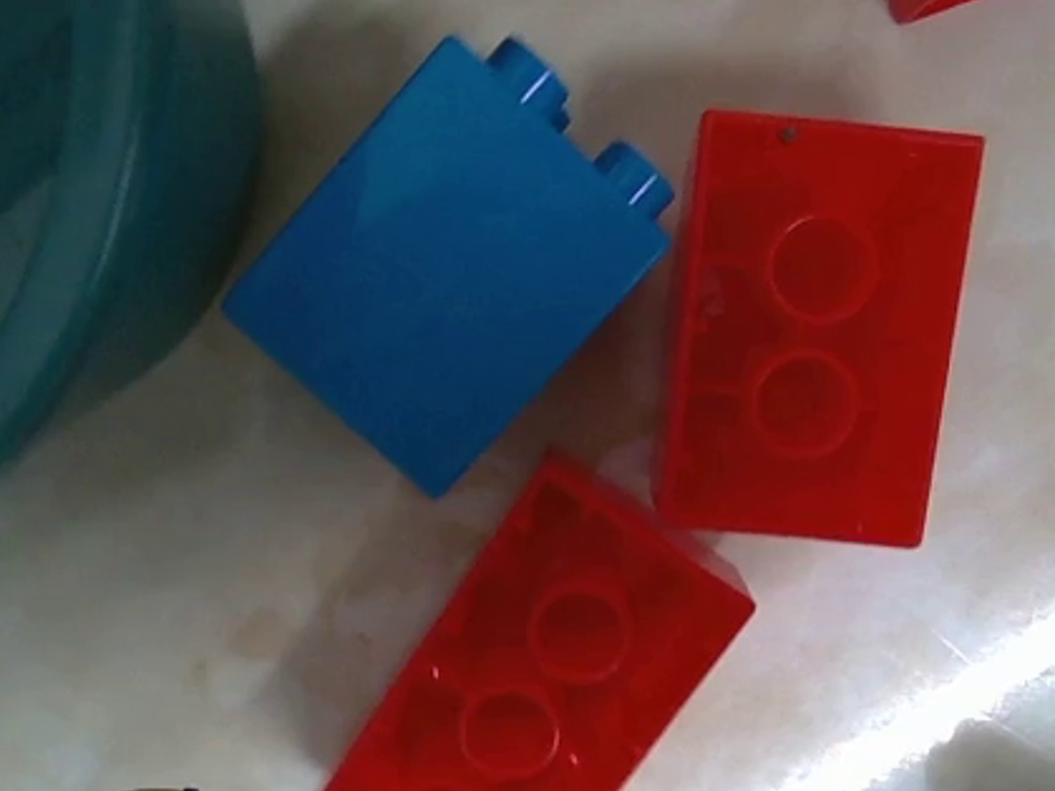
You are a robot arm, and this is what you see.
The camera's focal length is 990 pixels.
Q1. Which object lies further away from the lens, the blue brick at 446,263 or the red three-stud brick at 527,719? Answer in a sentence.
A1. Between the red three-stud brick at 527,719 and the blue brick at 446,263, the one that lies farther from the camera is the red three-stud brick.

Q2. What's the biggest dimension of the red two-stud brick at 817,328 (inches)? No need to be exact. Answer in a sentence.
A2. The actual length of the red two-stud brick at 817,328 is close to 2 inches.

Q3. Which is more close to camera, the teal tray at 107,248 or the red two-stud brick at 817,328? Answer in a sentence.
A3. Of the teal tray at 107,248 and the red two-stud brick at 817,328, the shallower in depth is the teal tray.

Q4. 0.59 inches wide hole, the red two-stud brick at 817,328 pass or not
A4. no

